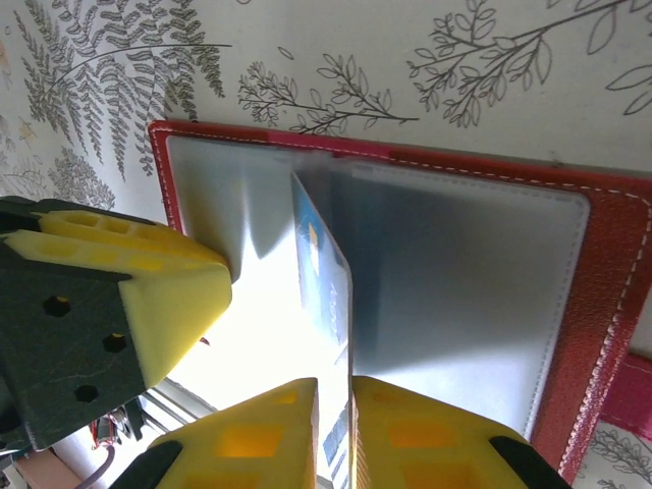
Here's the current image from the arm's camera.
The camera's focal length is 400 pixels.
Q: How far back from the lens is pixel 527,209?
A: That's 8.2 cm.
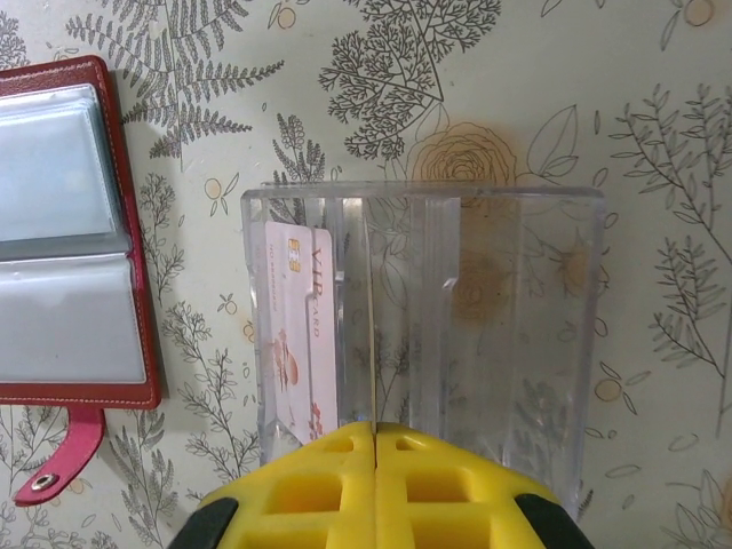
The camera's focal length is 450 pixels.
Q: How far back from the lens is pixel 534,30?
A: That's 15.2 cm.
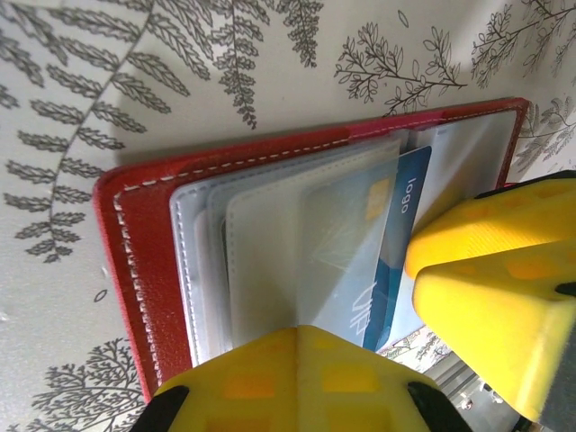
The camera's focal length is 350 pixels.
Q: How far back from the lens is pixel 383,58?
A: That's 9.0 cm.
